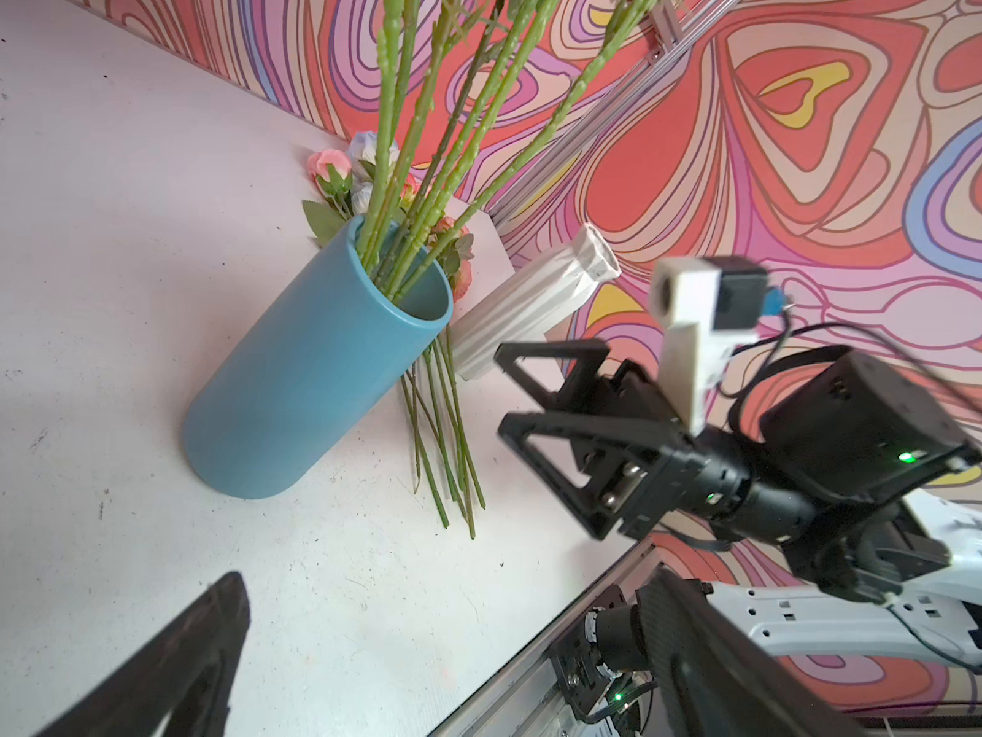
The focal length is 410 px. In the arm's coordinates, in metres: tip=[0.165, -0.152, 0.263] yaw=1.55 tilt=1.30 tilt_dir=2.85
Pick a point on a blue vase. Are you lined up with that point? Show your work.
Blue vase: at (330, 346)
Where the gripper would land if it went straight down: (141, 686)
Error right in the picture ≈ -0.009 m (as if seen from straight overhead; perspective puts the point's pixel right of the landing spot)
Error up in the picture ≈ 0.118 m
Picture right, in the arm's axes = (cos(yaw), sin(yaw)) = (cos(1.55), sin(1.55)) = (0.021, 1.000)
Picture up, in the arm's axes = (-sin(yaw), cos(yaw)) = (-1.000, 0.021)
Move = error right × picture right + error up × picture up = -0.009 × (0.021, 1.000) + 0.118 × (-1.000, 0.021) = (-0.118, -0.007) m
New position = tip + move = (0.165, -0.152) + (-0.118, -0.007) = (0.047, -0.159) m
Length of the move = √((-0.118)² + (-0.007)²) = 0.118 m
Lined up (within 0.02 m)? 0.118 ≥ 0.02, so no
